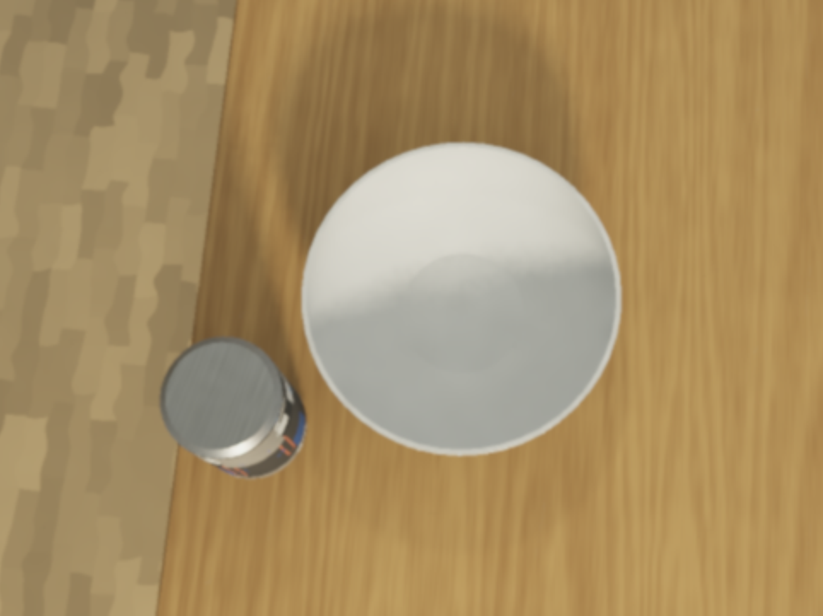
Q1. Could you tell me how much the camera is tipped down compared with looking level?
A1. 77 deg.

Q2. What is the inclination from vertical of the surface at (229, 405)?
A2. 90 deg.

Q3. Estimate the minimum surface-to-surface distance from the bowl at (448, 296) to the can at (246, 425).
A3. 0.7 inches.

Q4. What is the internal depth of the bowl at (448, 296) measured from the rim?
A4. 2.1 inches.

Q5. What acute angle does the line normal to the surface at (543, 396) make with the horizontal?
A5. 50 deg.

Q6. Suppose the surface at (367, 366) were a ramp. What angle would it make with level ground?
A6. 34 deg.

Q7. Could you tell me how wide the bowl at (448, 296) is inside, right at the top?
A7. 7.3 inches.

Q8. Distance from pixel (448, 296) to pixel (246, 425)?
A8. 7.4 inches.

